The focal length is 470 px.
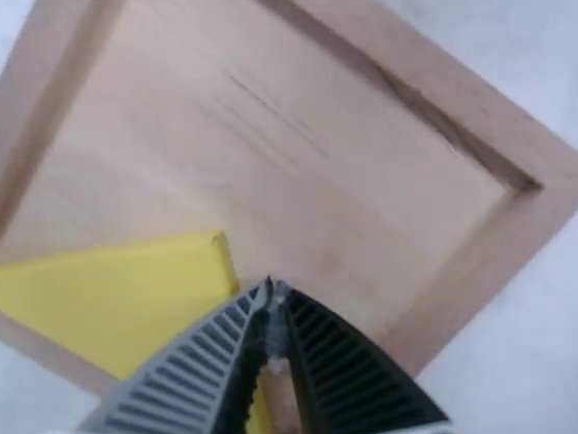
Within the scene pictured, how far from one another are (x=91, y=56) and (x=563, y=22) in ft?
0.320

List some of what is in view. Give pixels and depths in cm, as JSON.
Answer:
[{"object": "square wooden tray", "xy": [454, 151], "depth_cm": 10.5}, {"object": "yellow triangle", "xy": [104, 296], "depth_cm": 11.4}]

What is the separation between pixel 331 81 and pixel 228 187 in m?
0.034

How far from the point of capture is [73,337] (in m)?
0.119

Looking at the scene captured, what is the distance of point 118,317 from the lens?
0.116 m

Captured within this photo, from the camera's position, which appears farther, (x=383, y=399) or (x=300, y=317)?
(x=300, y=317)

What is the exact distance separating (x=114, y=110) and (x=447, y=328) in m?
0.097

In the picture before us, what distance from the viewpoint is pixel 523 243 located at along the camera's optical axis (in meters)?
0.111

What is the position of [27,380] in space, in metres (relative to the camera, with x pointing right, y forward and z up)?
(-0.072, 0.131, -0.045)

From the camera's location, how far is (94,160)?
4.32 inches

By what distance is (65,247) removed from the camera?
118 millimetres

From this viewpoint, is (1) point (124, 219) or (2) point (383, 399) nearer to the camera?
(2) point (383, 399)

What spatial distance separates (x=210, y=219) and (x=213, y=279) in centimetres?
1.5

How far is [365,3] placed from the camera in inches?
3.63

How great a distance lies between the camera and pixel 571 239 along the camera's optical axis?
4.33 inches

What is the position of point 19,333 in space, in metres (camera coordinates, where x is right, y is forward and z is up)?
(-0.072, 0.126, -0.031)

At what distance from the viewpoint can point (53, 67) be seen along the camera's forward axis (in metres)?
0.101
